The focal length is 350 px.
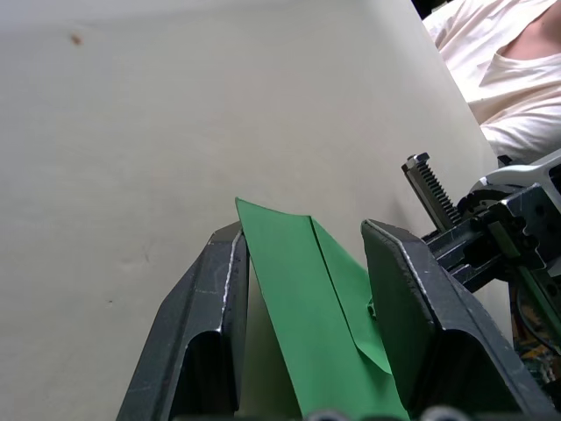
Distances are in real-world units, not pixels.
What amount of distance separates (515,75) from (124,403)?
40.21 inches

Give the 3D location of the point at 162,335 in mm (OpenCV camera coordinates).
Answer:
(-21, 22, 60)

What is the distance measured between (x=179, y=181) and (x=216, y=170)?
18mm

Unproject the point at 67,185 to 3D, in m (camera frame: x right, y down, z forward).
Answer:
(-0.058, -0.007, 0.094)

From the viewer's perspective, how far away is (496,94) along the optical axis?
0.815 meters

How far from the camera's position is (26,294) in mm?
79

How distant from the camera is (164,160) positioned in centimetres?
11.7

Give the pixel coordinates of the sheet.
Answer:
[298, 299]

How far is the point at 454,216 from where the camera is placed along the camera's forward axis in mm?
191

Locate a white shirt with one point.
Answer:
(500, 71)

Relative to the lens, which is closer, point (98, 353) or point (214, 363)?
point (214, 363)

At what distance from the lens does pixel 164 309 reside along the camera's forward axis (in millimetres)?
65

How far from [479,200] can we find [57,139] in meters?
0.192

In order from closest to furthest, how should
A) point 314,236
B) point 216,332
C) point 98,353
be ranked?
point 216,332
point 98,353
point 314,236

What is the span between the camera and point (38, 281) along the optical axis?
0.081 metres

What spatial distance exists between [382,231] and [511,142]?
839 millimetres

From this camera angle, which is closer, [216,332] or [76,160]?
[216,332]

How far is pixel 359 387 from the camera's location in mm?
128

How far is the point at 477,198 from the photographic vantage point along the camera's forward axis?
18.6 cm
